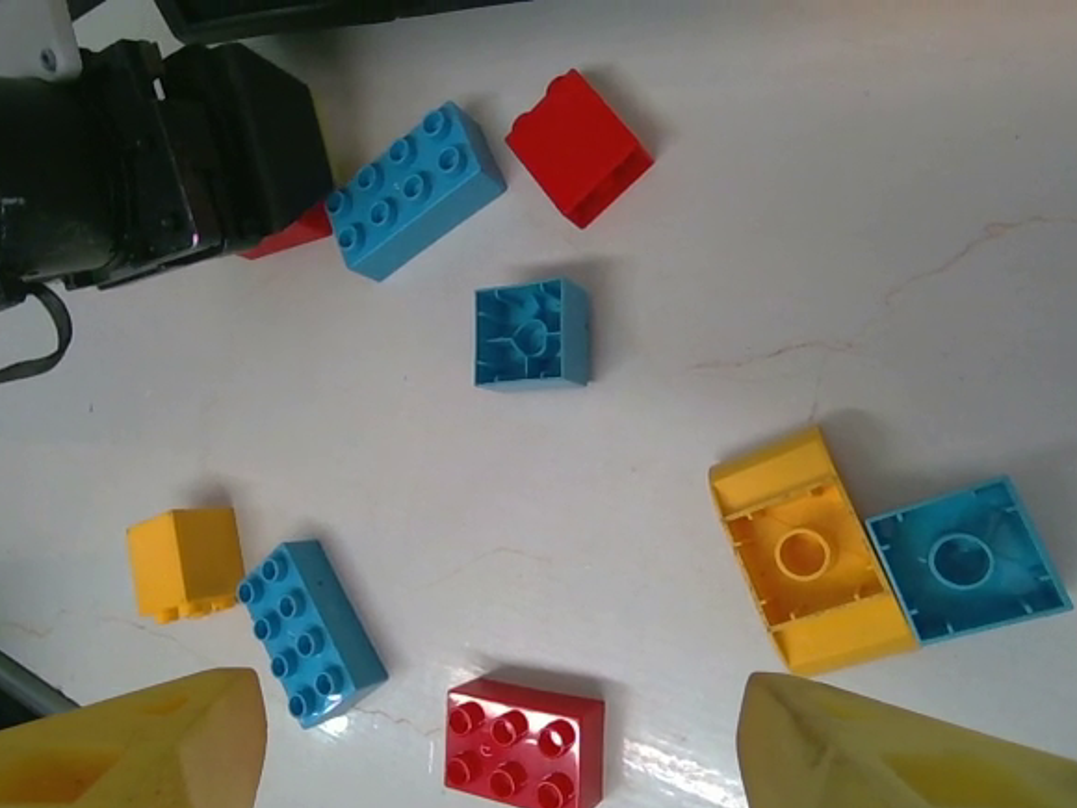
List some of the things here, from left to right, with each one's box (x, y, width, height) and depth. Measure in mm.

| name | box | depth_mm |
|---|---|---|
| yellow toy brick | [128, 507, 117, 115] | 292 |
| blue toy brick | [238, 541, 150, 187] | 263 |
| blue toy brick | [327, 102, 180, 178] | 253 |
| blue toy brick | [475, 279, 115, 111] | 236 |
| red toy brick | [507, 71, 147, 157] | 230 |
| yellow toy brick | [709, 427, 210, 247] | 184 |
| blue toy brick | [867, 477, 204, 168] | 169 |

